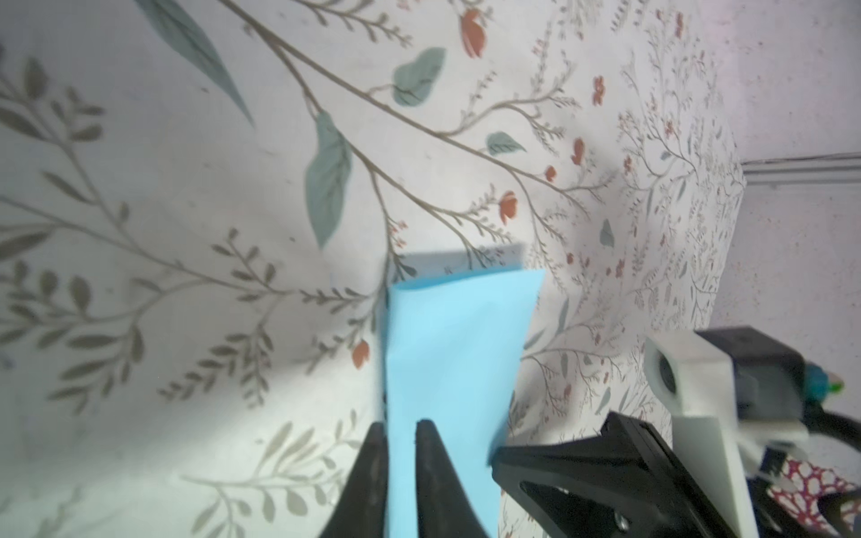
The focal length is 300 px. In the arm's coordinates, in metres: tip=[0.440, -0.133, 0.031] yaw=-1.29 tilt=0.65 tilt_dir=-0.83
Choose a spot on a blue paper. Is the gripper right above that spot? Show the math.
Blue paper: pixel (458, 320)
Spot straight below the gripper: (356, 389)
Offset right in the picture ≈ 0.052 m
Offset up in the picture ≈ 0.017 m
Picture right, in the arm's axes = (cos(yaw), sin(yaw)) = (cos(-1.29), sin(-1.29)) = (0.277, -0.961)
Picture up, in the arm's axes = (-sin(yaw), cos(yaw)) = (0.961, 0.277)
Move = offset right × picture right + offset up × picture up = 0.052 × (0.277, -0.961) + 0.017 × (0.961, 0.277) = (0.031, -0.045) m
Target = tip + move = (0.440, -0.133) + (0.031, -0.045) = (0.471, -0.178) m
Length of the move = √(0.031² + (-0.045)²) = 0.055 m
Lined up (within 0.02 m)? 0.055 ≥ 0.02, so no
